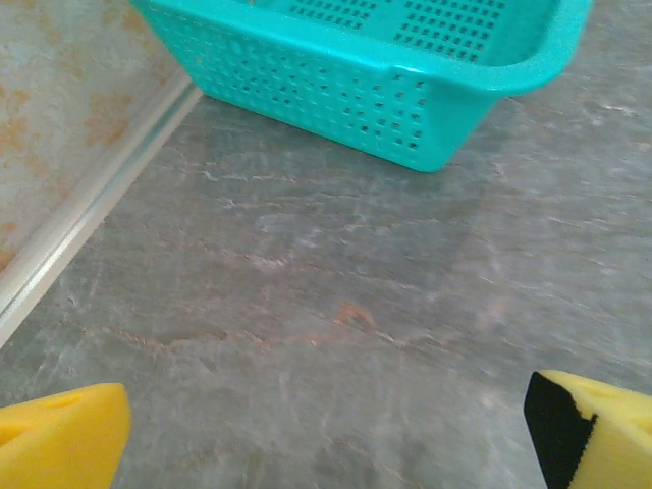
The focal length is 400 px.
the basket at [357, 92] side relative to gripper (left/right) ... right
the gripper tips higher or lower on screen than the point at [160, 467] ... higher
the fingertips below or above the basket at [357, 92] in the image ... below
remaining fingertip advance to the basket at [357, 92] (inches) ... 6
